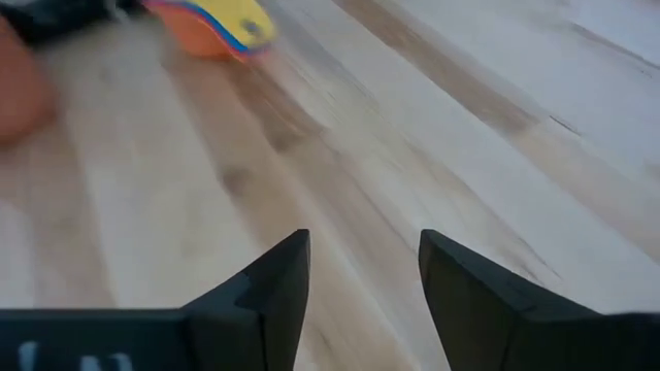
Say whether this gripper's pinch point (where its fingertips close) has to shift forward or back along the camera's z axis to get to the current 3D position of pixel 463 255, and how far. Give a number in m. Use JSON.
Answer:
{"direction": "back", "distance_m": 0.023}

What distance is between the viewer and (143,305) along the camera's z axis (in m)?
0.20

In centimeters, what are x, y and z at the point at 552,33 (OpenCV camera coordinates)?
(17.6, -12.5, 27.1)

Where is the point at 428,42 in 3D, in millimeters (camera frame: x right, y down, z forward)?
(79, -123, 285)

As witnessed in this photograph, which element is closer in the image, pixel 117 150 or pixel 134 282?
pixel 134 282

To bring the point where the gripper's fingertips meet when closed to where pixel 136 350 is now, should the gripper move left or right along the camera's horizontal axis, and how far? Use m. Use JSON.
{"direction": "left", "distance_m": 0.031}

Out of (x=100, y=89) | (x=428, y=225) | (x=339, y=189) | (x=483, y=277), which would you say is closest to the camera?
(x=483, y=277)

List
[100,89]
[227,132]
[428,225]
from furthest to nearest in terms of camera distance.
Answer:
[100,89] → [227,132] → [428,225]

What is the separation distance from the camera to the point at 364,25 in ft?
1.01

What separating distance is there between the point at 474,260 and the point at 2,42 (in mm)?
360

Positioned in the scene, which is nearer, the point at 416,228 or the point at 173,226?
the point at 416,228

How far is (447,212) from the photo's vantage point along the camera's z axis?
8.07 inches

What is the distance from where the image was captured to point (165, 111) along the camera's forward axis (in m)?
0.28

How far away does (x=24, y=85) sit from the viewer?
0.27 metres

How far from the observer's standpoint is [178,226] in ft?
0.74

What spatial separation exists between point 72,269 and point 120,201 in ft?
0.17

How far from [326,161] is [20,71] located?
0.26 meters

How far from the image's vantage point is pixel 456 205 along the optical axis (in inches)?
8.13

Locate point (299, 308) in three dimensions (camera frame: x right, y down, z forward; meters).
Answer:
(-0.010, 0.032, 0.089)

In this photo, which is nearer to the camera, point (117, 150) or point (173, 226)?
point (173, 226)

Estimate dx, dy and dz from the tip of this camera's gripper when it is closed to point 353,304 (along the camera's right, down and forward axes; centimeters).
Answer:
(-0.1, 4.6, 7.6)

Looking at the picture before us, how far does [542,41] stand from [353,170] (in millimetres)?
191

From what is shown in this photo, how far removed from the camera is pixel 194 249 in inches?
8.47

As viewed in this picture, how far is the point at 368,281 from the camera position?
0.625 ft

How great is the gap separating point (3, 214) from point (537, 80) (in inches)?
16.11

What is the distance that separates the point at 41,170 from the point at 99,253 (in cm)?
10.7

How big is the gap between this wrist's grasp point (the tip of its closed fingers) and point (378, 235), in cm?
9.6
